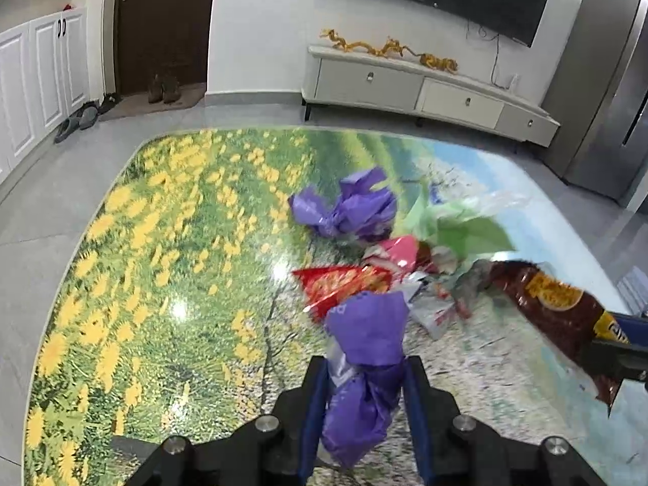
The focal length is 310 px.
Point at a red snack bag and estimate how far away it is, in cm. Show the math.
Position in the image: (340, 284)
Endpoints: (305, 297), (374, 265)
Size in the image = sqrt((374 - 305)^2 + (297 - 265)^2) = 76 px
Actual size ≈ 5.0 cm
Distance = focal length * actual size / size in the image = 310 * 5.0 / 76 = 20.4 cm
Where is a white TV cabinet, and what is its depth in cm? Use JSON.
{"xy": [421, 89], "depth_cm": 151.2}
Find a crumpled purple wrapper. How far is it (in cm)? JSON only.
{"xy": [365, 347], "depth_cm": 11.5}
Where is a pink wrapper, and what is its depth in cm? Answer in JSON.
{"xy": [401, 251], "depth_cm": 21.7}
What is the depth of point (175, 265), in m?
0.201
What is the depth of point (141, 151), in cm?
29.1
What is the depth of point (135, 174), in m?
0.261
